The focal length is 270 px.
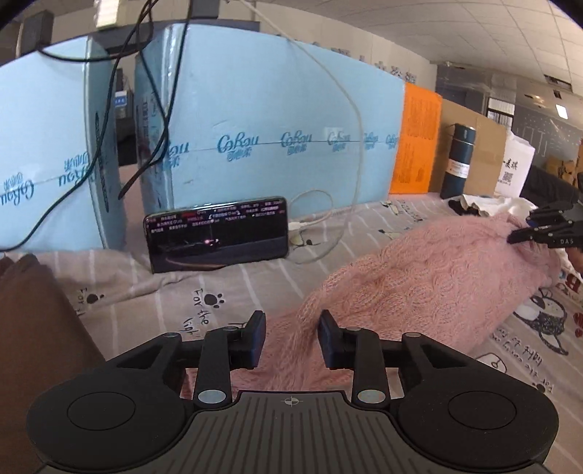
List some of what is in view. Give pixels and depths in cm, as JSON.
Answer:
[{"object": "dark phone", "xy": [216, 235], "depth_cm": 28.1}]

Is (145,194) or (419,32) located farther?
(419,32)

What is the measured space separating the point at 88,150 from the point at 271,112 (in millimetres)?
207

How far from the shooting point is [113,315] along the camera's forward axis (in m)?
0.203

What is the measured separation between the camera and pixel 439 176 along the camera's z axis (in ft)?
2.200

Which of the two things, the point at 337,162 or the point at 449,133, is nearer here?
the point at 337,162

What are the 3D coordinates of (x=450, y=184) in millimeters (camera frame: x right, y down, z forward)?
(426, -182, 637)

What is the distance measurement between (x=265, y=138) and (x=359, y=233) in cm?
18.2

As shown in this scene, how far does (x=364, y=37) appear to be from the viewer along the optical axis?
3.645 meters

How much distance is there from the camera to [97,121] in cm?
19.7

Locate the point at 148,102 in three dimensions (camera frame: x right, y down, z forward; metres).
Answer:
(-0.162, -0.166, 0.240)

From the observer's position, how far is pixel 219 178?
0.935 ft

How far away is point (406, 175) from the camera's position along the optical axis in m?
0.629

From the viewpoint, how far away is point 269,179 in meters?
0.332

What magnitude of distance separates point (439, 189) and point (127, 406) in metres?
0.834

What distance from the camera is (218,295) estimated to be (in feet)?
0.847

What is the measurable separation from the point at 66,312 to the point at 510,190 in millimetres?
1338

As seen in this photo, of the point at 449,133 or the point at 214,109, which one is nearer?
the point at 214,109
